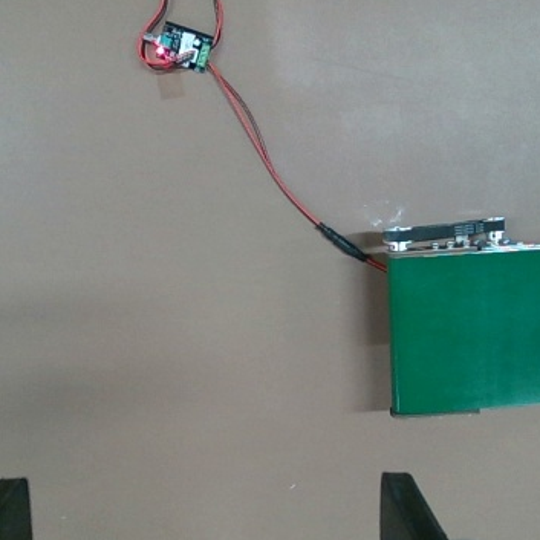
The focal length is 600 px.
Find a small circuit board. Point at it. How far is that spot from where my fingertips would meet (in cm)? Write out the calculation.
Where the fingertips would meet: pixel (209, 489), depth ≈ 16.4 cm
Small circuit board: pixel (185, 45), depth ≈ 56.4 cm
Ahead = object depth − fingertip depth = 56.4 − 16.4 = 40.0 cm
Right of the fingertips ≈ -4.7 cm
Down from the fingertips ≈ -27.2 cm
Distance = √(ahead² + right² + down²) = √(40.0² + (-4.7)² + (-27.2)²) = 48.6 cm
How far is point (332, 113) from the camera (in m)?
0.584
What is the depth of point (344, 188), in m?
0.595
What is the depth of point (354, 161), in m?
0.591
